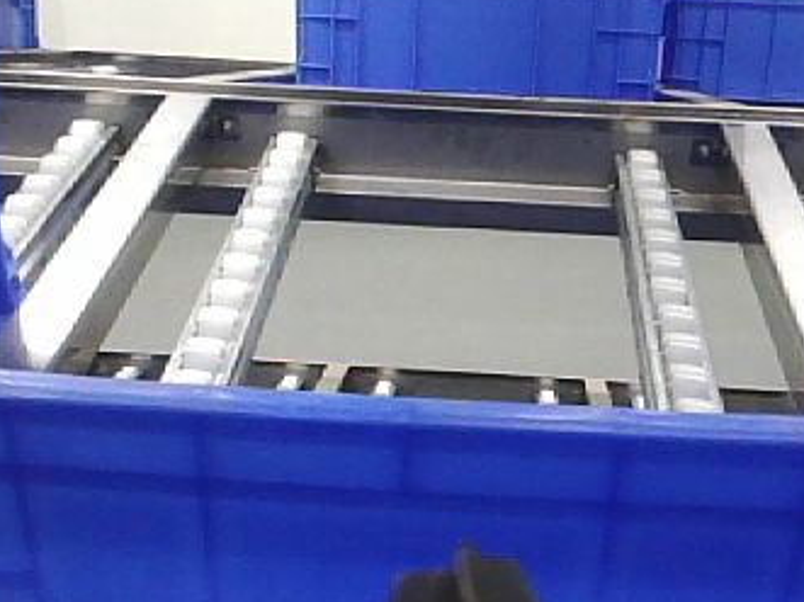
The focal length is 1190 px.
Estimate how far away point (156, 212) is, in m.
0.869
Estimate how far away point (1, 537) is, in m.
0.419
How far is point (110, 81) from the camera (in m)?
1.030
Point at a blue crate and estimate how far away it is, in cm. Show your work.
Position in the image: (389, 18)
Edges: (296, 13), (660, 29)
Size in the image = √((660 − 296)² + (29 − 13)²) = 364 px
Real size ≈ 40.3 cm
Depth = focal length × real size / size in the image = 1190 × 40.3 / 364 = 131.8 cm
